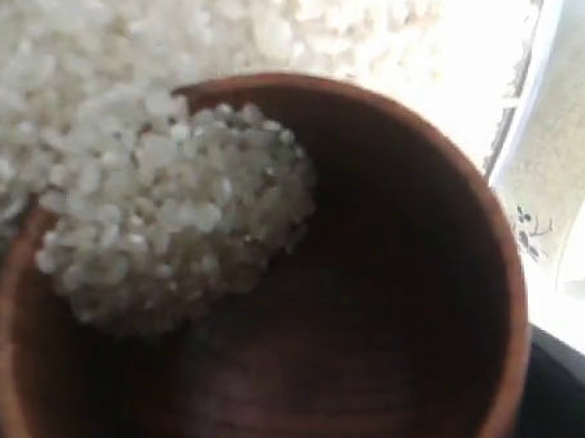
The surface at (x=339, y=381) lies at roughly 121 mm from the camera.
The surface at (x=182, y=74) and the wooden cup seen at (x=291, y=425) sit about 66 mm from each other.
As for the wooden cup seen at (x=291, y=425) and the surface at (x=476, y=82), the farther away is the surface at (x=476, y=82).
